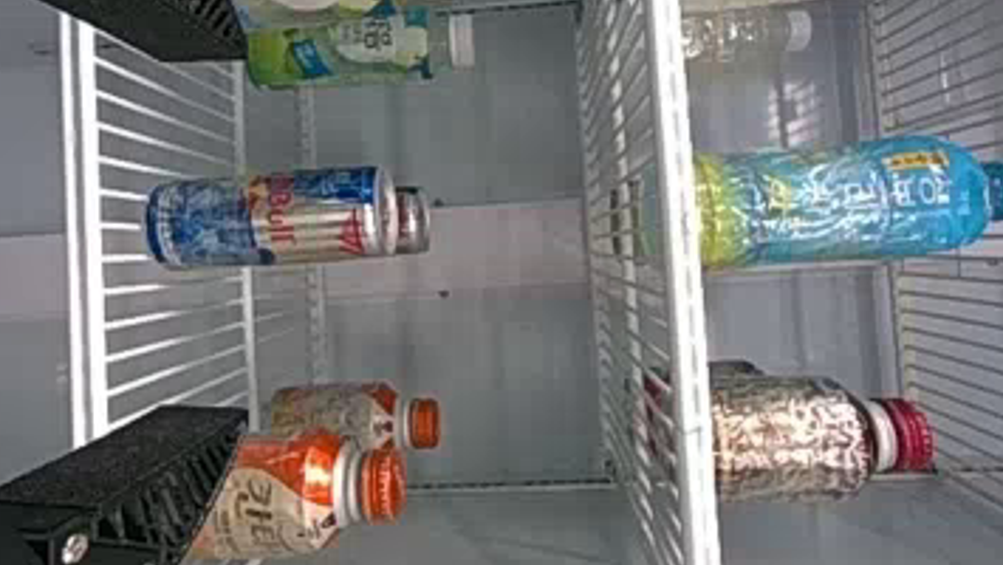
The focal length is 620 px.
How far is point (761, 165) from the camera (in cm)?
31.9
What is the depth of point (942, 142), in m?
0.311
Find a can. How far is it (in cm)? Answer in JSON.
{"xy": [303, 216], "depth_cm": 32.9}
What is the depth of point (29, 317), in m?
0.653
